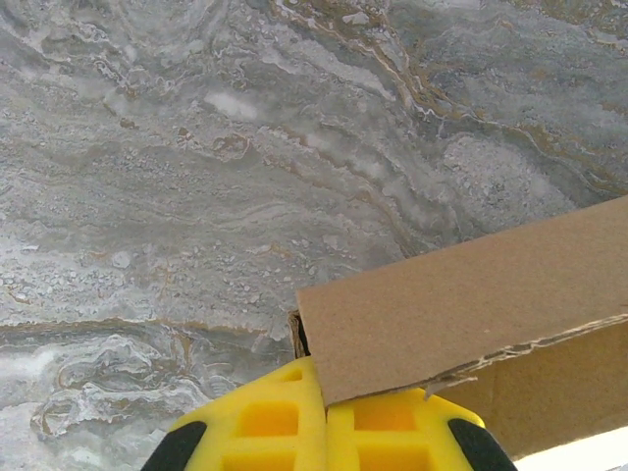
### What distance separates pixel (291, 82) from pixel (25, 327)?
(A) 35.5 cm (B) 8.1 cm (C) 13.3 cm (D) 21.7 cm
D

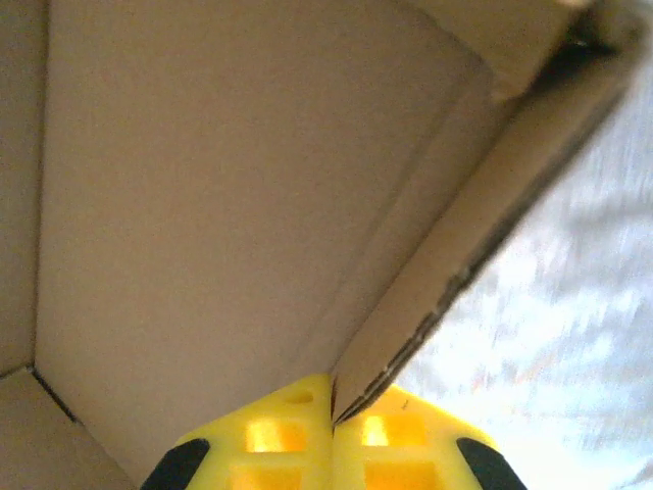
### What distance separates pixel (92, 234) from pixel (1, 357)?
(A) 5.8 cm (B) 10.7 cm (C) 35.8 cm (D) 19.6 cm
B

